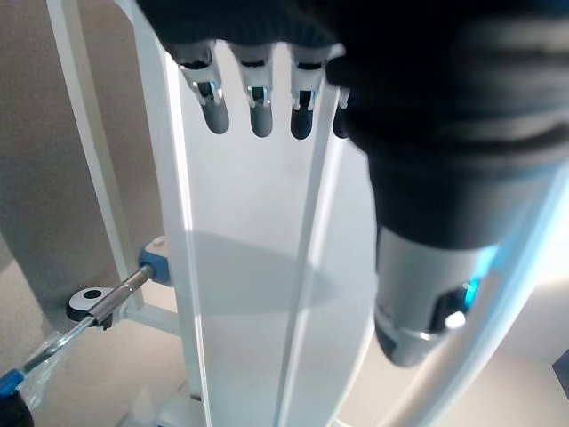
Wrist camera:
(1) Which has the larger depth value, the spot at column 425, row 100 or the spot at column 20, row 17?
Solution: the spot at column 20, row 17
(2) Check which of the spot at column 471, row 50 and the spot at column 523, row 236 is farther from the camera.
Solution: the spot at column 523, row 236
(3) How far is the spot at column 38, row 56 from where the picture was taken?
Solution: 516mm
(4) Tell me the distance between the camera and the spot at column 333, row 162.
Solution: 206mm
